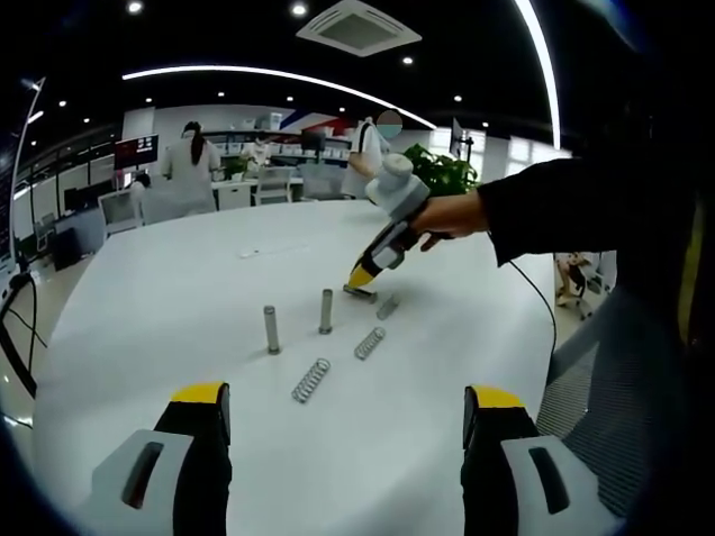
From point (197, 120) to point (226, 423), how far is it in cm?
594.7

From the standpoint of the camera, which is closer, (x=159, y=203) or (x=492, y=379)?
(x=492, y=379)

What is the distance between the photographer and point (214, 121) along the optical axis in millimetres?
3844

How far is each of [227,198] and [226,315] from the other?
107.21 inches

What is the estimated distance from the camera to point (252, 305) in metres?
0.322

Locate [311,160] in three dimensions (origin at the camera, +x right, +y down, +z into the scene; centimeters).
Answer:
(-99.1, -239.7, 482.2)

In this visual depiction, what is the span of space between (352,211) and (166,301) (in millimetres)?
898

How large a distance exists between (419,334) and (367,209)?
3.203 feet

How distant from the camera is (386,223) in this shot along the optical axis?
93.6 cm

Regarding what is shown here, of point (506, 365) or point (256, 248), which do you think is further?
point (256, 248)

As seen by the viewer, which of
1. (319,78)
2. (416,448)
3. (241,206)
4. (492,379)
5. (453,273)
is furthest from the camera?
(319,78)

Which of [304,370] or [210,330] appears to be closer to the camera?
[304,370]

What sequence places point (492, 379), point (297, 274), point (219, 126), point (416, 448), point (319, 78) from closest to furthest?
point (416, 448)
point (492, 379)
point (297, 274)
point (319, 78)
point (219, 126)

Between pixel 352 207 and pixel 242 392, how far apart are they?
1.118 meters

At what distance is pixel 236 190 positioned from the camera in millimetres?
2495

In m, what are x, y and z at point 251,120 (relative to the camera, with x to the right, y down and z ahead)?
(-2.431, -3.466, 4.365)

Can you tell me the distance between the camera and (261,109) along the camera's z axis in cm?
441.9

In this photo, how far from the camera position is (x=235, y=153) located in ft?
14.364

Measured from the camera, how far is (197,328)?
25.3 cm

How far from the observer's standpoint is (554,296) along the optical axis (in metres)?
0.478

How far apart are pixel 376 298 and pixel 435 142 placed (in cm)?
637.2

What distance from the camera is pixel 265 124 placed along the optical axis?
15.232ft

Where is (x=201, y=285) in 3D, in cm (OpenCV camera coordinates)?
(-27.0, 2.9, 34.9)
